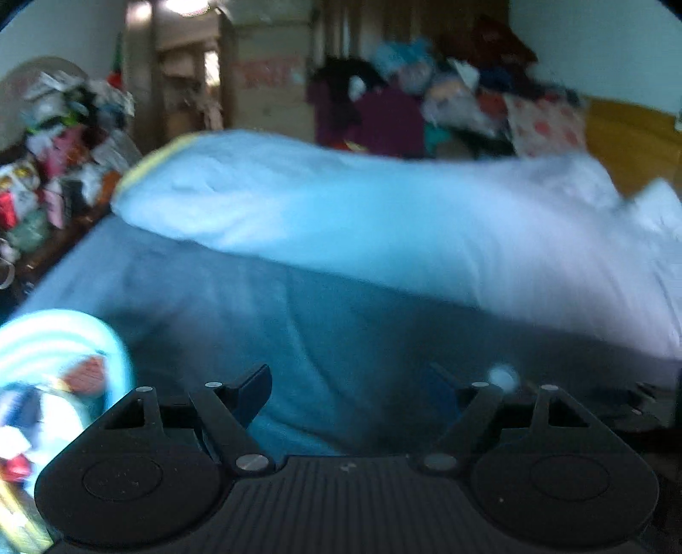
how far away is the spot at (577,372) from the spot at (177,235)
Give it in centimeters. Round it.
85 centimeters
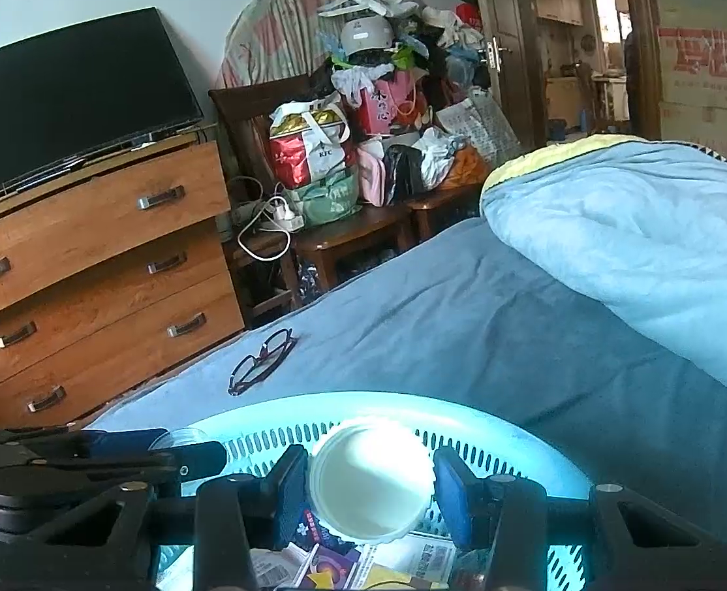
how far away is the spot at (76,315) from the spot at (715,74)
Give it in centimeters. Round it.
210 centimeters
